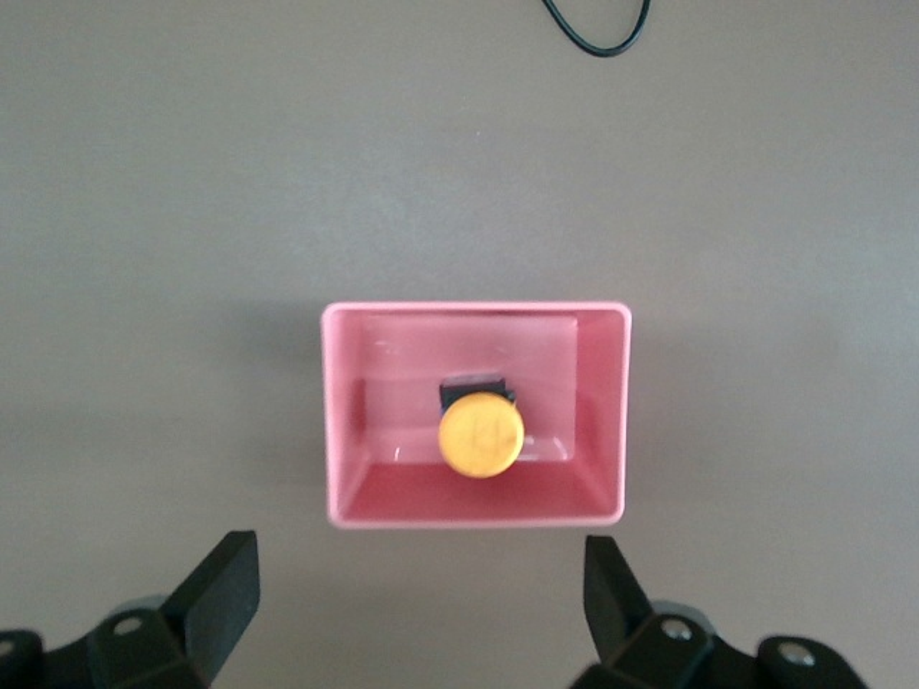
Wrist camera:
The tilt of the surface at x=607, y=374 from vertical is 6°.
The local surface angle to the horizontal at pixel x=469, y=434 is 3°.
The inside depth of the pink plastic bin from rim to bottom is 3 inches.
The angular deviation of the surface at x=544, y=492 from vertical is 5°.
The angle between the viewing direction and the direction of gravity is 7°.
